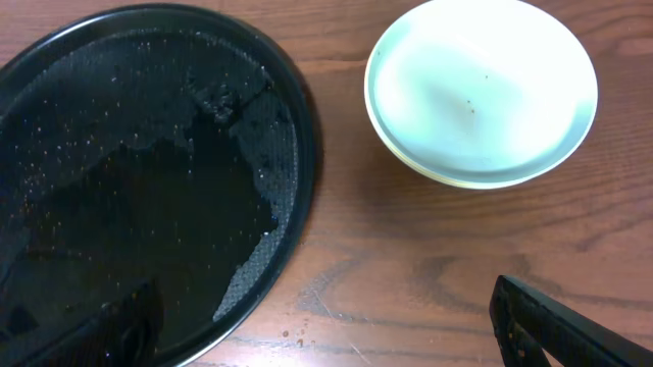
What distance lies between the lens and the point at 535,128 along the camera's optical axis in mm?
280

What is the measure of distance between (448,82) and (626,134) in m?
0.16

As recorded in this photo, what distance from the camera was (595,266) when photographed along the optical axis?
0.839ft

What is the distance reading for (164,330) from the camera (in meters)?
0.27

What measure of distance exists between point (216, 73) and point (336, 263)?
0.22m

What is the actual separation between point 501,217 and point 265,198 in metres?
0.20

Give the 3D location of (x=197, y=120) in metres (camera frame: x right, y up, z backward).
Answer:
(-0.122, 0.060, -0.320)

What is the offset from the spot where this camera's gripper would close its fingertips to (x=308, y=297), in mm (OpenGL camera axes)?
(-12, -58, -172)

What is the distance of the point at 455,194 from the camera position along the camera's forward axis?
28.1cm

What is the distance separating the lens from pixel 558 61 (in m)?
0.28

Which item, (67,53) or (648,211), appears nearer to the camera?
(648,211)

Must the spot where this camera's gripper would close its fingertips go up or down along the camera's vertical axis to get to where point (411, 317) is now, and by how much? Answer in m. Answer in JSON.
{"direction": "down", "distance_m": 0.071}

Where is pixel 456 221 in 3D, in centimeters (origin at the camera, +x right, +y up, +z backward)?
(11.1, -3.3, -27.5)

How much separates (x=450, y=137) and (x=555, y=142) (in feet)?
0.27

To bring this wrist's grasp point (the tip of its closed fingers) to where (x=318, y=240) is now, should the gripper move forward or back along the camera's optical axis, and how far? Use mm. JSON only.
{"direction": "forward", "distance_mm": 185}

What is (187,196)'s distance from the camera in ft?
0.98

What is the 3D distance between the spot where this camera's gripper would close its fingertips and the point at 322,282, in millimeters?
181

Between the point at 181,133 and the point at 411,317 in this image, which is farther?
the point at 181,133

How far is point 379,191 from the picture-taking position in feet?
0.94

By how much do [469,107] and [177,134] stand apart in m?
0.27

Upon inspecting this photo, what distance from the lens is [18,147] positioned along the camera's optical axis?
1.069 feet

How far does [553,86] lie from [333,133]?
7.74 inches

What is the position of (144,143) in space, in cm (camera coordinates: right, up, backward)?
(-17.3, 3.8, -31.9)

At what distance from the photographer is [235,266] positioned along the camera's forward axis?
27.6cm
